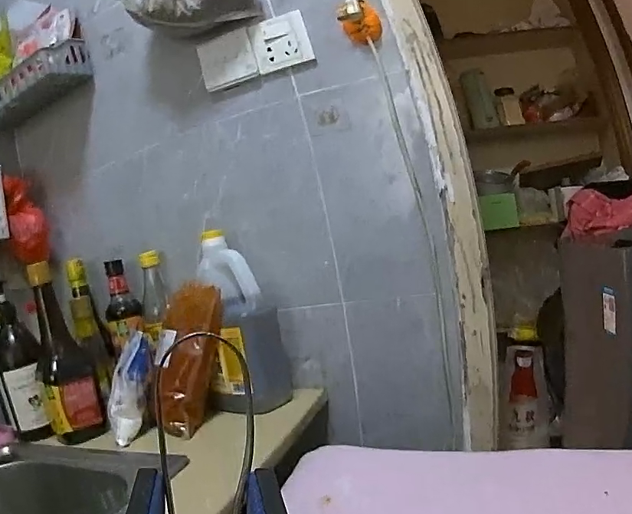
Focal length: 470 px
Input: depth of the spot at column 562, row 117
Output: 1656 millimeters
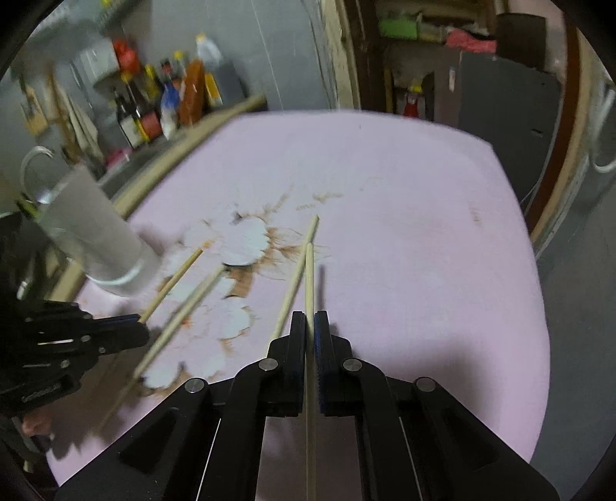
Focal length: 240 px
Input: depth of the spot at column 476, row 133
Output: 652 millimeters
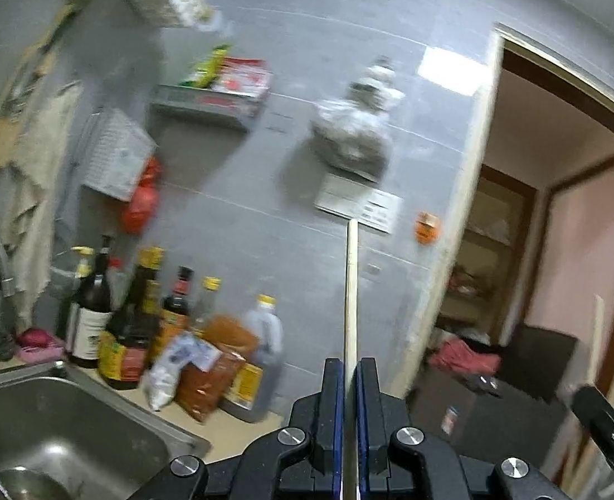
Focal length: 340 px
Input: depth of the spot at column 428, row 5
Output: 798 millimeters
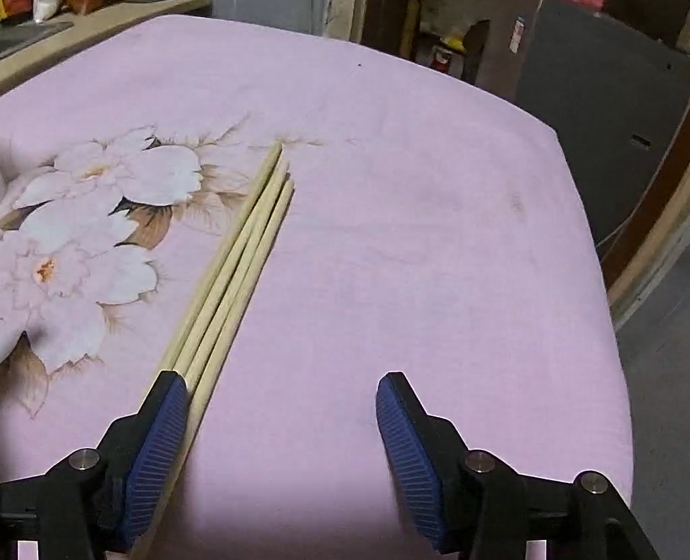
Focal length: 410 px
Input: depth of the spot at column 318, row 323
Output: 152 millimeters
